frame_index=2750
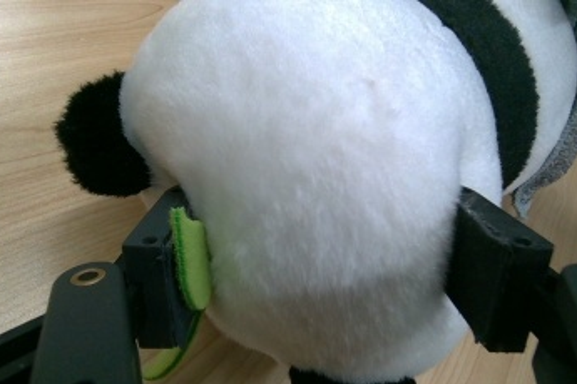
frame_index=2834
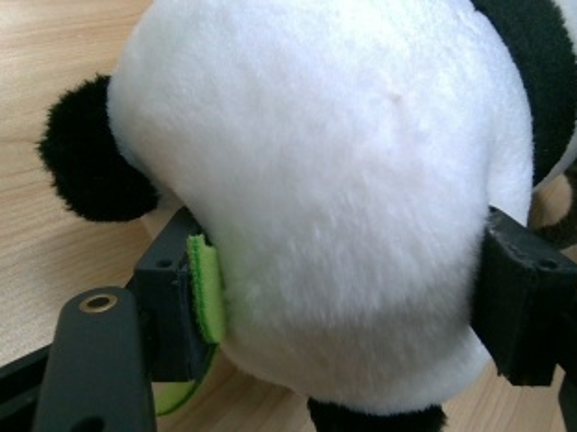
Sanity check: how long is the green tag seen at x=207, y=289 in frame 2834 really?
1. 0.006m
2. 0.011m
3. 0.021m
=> 3
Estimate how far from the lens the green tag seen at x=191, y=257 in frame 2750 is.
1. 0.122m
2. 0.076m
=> 2
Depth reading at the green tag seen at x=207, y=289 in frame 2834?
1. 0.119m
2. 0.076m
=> 2
